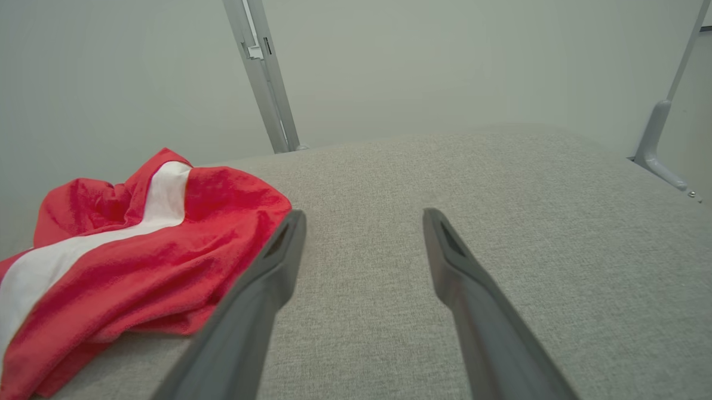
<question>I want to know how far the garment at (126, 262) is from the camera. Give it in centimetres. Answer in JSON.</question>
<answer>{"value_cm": 20.1}</answer>
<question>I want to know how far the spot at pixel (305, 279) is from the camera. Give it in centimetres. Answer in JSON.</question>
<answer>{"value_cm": 23.1}</answer>
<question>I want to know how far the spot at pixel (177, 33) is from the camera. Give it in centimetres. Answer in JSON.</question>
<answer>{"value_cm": 57.4}</answer>
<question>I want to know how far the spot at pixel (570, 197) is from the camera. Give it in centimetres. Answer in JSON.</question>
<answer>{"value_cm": 27.6}</answer>
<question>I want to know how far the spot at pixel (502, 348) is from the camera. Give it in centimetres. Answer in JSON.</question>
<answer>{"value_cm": 6.3}</answer>
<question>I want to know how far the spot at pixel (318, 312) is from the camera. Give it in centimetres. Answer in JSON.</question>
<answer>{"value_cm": 20.8}</answer>
